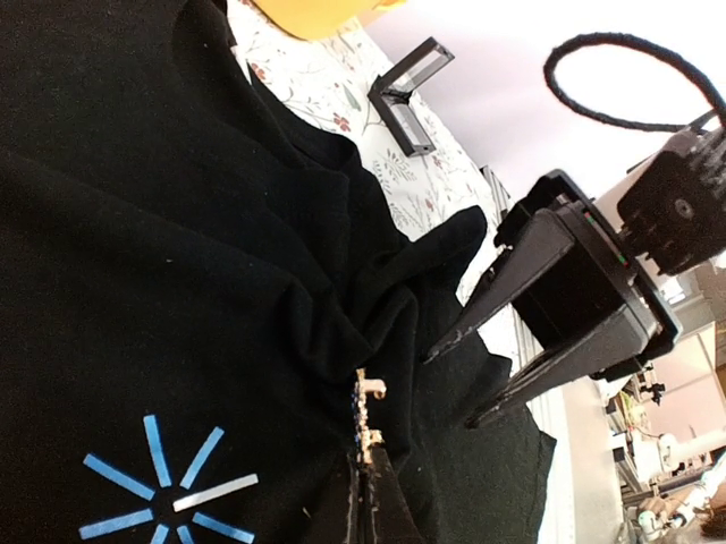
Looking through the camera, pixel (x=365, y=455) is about eighty-five millimetres away.
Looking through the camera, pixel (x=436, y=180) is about three hundred sixty-four millimetres away.
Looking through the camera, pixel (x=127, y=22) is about one hundred thirty-five millimetres away.
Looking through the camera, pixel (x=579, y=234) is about one hundred forty-four millimetres away.
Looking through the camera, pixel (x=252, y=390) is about one hundred twenty millimetres away.
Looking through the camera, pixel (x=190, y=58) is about one hundred fifty-eight millimetres away.
